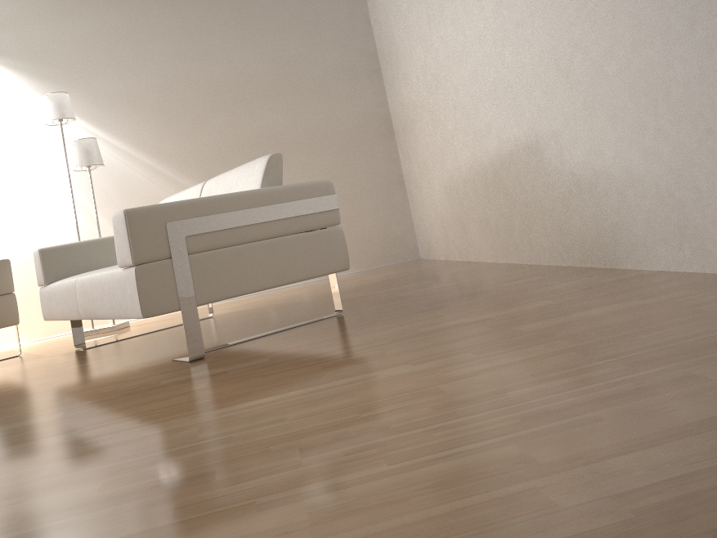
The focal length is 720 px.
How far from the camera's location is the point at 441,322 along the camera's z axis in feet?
7.76

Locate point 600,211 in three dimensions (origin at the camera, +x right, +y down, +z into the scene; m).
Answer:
(0.94, -0.23, 2.81)

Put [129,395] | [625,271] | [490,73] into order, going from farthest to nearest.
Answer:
[490,73], [625,271], [129,395]

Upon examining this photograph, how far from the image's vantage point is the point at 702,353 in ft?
4.50

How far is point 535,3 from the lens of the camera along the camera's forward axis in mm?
2880

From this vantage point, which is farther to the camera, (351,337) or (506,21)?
(506,21)

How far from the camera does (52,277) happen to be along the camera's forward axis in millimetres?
3857

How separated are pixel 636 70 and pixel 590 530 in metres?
1.91

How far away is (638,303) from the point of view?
1.99m

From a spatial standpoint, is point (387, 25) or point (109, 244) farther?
point (387, 25)

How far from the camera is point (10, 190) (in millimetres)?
5303

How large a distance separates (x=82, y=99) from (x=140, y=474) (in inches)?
184

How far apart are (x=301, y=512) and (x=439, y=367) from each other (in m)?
0.75

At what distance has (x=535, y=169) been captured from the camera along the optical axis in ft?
10.8

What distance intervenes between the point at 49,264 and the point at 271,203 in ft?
5.50

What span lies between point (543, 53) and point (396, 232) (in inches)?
116

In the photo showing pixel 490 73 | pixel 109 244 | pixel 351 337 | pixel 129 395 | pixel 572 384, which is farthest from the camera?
pixel 109 244

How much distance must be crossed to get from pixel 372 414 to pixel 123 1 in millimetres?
4987

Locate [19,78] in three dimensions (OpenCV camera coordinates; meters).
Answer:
(-2.60, -1.44, 5.28)

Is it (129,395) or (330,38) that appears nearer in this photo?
(129,395)

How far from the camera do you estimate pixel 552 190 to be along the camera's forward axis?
10.4ft

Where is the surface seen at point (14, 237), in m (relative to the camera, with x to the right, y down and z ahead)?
(-2.56, -0.23, 5.32)

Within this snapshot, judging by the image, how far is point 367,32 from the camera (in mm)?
5700
